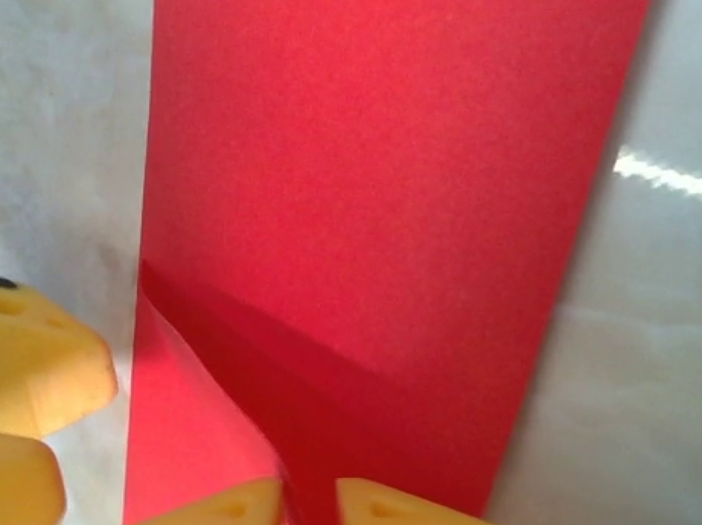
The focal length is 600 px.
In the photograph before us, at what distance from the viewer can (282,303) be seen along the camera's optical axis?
0.361ft

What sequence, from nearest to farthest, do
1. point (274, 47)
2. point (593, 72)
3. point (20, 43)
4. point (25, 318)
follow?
point (593, 72)
point (274, 47)
point (25, 318)
point (20, 43)

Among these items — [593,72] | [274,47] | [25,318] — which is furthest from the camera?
[25,318]

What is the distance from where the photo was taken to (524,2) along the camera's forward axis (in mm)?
79

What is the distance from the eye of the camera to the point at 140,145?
0.133 meters

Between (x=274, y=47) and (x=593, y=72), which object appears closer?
(x=593, y=72)

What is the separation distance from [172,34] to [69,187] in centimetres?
5.8

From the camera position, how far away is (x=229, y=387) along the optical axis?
0.121 meters

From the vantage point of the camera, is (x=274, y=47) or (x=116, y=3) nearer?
(x=274, y=47)

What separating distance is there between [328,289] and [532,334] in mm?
35

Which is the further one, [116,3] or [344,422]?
[116,3]

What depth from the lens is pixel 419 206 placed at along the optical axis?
9.1 centimetres

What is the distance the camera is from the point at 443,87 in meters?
0.087

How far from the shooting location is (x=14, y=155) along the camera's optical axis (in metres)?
0.171

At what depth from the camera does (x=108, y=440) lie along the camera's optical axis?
0.526 ft

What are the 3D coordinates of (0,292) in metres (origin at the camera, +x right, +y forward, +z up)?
(-0.081, 0.132, -0.007)

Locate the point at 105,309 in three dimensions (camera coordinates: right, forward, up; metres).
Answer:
(-0.064, 0.151, -0.012)

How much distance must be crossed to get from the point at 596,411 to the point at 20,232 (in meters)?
0.166

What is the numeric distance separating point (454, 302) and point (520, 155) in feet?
0.074

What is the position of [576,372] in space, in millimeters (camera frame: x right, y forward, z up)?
(30, 82, -15)

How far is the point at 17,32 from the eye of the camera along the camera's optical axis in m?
0.160

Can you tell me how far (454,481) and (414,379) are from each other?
1.7cm
